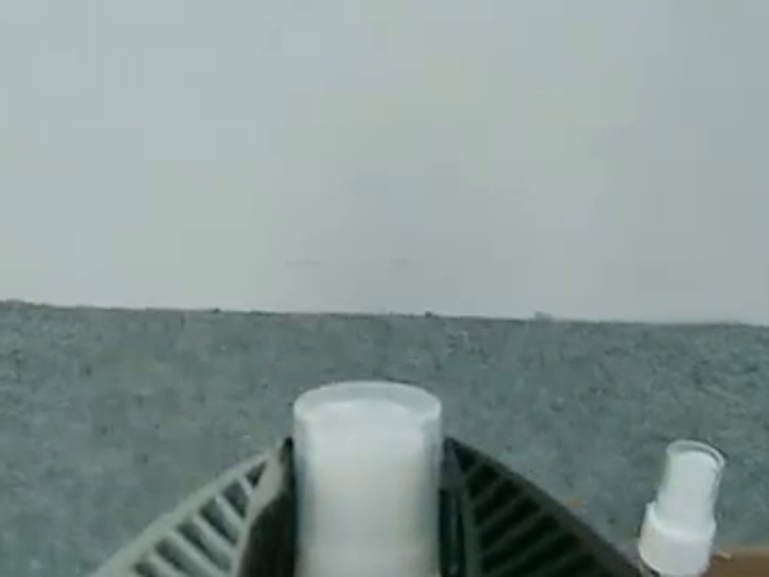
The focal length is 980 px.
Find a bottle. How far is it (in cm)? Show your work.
Pixel: (678, 521)
Endpoints: (643, 521), (713, 534)
Apparent size = √((713 − 643)² + (534 − 521)²) = 71 px
True size ≈ 2.3 cm
Depth = focal length × true size ÷ apparent size = 980 × 2.3 ÷ 71 = 31.7 cm
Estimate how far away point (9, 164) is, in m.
0.49
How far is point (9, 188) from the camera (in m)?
0.50
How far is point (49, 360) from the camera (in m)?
0.46
